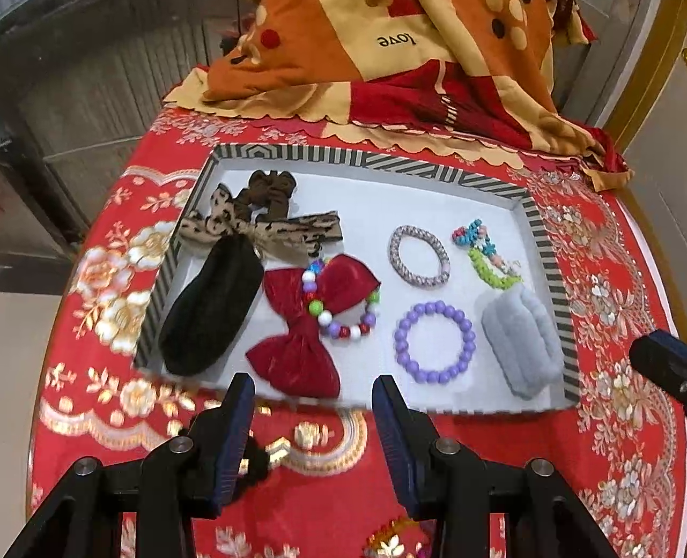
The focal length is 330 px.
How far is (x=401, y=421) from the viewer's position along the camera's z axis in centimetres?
8.9

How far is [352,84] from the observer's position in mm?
383

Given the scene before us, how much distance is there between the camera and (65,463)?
0.507 ft

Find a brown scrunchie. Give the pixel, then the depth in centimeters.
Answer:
(271, 187), 27.4 centimeters

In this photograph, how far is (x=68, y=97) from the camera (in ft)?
1.674

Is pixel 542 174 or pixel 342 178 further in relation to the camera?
pixel 542 174

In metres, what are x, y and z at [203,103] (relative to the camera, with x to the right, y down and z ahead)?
(-0.188, -0.252, 0.388)

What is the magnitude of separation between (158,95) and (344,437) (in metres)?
0.791

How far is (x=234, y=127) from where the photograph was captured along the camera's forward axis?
1.211 feet

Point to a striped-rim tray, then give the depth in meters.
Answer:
(370, 161), 0.307 meters

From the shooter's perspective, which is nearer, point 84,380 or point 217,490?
point 217,490

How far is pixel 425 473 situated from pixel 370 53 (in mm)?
487

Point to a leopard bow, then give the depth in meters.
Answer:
[263, 230], 0.260 meters

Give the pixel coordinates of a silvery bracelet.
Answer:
(418, 254)

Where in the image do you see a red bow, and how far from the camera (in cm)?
[300,340], 21.6 cm

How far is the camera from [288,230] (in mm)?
258

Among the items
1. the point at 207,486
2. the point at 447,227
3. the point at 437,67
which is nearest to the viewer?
the point at 207,486

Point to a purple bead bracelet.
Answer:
(434, 340)

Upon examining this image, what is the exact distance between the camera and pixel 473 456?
71 millimetres

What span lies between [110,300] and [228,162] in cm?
17.8

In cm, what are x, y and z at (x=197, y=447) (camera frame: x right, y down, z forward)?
(-3.7, 4.3, 7.0)

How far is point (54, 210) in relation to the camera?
2.782 ft

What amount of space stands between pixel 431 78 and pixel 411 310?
36.5 centimetres
